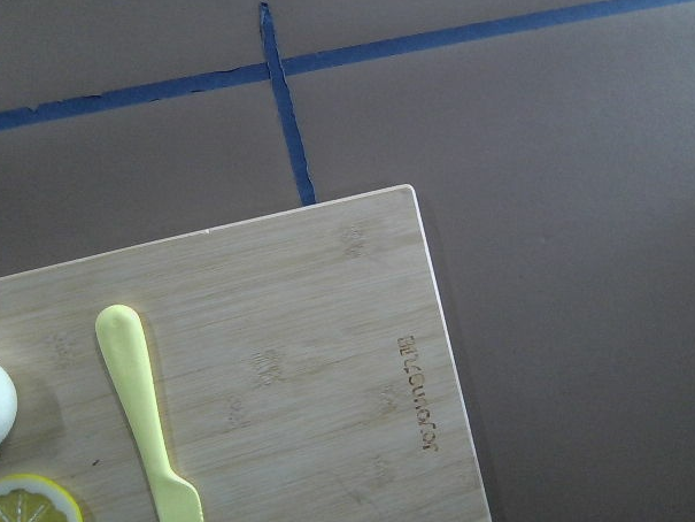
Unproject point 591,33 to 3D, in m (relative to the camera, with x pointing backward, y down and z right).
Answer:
(-0.347, -0.148, 0.158)

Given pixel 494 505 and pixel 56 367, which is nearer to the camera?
pixel 56 367

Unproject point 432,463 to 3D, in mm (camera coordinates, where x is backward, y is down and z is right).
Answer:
(-315, 120, 50)

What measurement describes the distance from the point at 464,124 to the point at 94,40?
0.721 feet

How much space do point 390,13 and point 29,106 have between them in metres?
0.213

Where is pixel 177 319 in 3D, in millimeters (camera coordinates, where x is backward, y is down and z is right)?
(-293, 32, -93)

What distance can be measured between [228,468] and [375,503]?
0.087 m

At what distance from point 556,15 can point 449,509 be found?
0.316 m

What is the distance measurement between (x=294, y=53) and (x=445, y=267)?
0.514ft

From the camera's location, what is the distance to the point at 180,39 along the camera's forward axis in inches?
12.12

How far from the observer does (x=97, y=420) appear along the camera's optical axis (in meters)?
0.286

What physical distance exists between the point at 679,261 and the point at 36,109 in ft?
1.333

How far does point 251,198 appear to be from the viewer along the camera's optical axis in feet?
1.025

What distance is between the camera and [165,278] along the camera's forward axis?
11.50 inches

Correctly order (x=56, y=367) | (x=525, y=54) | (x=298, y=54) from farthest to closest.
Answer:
(x=525, y=54), (x=298, y=54), (x=56, y=367)

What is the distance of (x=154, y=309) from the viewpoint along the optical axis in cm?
29.1

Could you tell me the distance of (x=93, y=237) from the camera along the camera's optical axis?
298 millimetres

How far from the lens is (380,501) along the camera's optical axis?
31.0cm

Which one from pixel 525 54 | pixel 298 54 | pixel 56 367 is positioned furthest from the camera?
pixel 525 54

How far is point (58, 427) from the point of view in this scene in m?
0.282

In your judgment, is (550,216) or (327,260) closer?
(327,260)

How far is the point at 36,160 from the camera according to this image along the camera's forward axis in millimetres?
294
